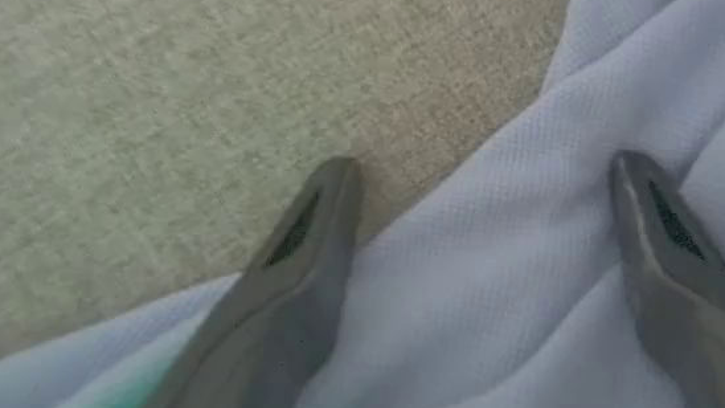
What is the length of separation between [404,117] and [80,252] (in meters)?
0.053

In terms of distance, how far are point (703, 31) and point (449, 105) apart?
4.3 centimetres

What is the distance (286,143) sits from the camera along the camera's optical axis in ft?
0.357

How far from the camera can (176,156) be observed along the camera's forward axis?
0.367 feet

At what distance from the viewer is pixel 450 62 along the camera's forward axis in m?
0.104

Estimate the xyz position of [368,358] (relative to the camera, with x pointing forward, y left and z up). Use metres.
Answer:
(0.105, -0.001, -0.022)

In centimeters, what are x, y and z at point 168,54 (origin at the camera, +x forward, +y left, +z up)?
(11.2, 3.1, 2.4)

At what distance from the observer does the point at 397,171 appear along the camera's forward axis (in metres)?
0.106

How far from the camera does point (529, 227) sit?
0.326ft

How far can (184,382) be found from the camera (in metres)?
0.076

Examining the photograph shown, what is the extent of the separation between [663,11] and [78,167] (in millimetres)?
95

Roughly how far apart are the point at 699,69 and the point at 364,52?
5.4cm

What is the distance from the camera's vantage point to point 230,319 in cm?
8.2

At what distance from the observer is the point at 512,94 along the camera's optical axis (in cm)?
10.3

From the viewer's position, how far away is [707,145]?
94 mm

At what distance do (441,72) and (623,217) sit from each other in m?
0.037

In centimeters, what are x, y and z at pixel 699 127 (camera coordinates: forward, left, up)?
(9.6, -5.2, 1.1)

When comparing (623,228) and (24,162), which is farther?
(24,162)

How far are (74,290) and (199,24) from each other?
44 mm

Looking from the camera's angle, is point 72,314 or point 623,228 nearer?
point 623,228
